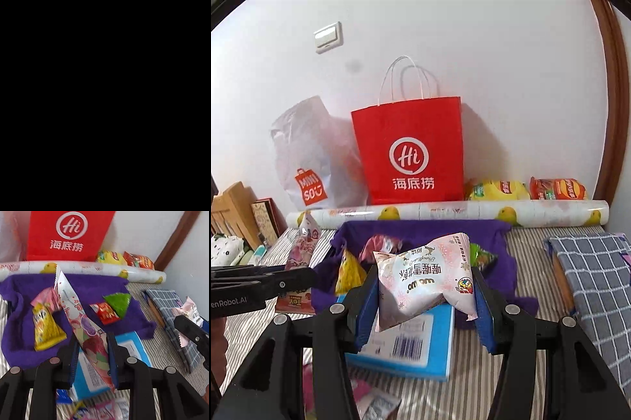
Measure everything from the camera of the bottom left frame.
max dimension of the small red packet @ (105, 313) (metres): 0.06
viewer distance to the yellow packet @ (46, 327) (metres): 0.22
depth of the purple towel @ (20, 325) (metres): 0.23
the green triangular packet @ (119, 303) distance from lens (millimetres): 327
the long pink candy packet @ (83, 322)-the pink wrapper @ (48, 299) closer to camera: long pink candy packet
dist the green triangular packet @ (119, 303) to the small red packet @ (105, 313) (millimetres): 44
